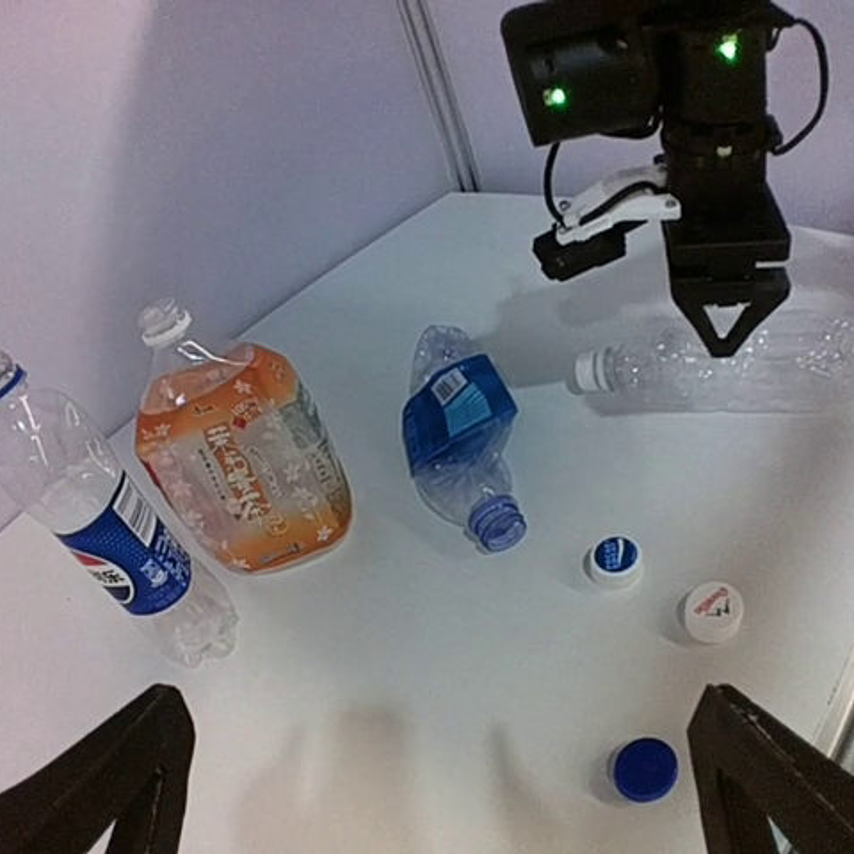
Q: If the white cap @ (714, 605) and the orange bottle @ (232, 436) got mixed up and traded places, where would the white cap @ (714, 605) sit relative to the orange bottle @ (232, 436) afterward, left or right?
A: Left
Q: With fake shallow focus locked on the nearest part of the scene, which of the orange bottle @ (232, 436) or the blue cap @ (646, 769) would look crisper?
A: The blue cap
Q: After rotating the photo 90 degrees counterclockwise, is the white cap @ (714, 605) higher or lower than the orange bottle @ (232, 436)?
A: Higher
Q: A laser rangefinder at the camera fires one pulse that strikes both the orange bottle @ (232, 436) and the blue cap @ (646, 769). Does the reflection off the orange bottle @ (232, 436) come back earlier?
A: No
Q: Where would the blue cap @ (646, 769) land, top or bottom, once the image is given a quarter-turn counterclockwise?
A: Top
